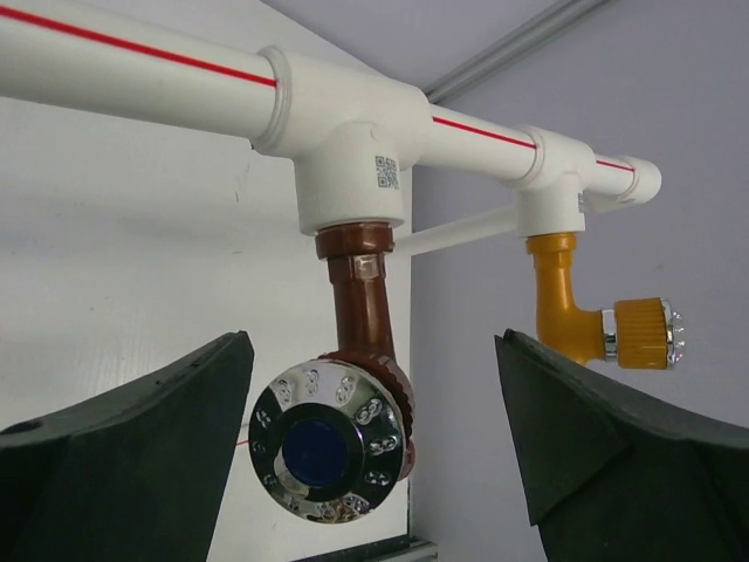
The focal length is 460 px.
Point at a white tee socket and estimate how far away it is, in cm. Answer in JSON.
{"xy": [352, 163], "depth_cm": 15.1}
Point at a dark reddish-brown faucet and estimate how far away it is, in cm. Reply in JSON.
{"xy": [362, 316], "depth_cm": 15.7}
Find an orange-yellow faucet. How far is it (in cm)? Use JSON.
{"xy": [572, 309], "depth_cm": 25.4}
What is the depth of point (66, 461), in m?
0.061
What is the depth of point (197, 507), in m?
0.105
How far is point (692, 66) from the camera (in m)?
0.508
